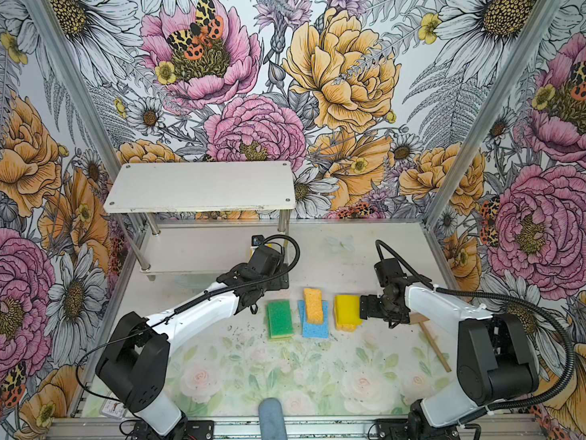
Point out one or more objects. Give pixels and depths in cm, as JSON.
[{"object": "grey oval pad", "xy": [271, 416], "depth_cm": 75.7}]
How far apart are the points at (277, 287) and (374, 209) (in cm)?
67.0
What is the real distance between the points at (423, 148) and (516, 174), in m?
0.293
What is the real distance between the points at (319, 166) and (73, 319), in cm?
91.6
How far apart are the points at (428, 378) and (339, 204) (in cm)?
67.8
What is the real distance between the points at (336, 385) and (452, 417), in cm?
31.2
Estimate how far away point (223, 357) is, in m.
0.884
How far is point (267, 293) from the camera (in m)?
1.035
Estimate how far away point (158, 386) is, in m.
0.481
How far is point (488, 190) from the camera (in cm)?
95.7
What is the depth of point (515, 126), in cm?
85.3
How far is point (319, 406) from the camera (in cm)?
80.0
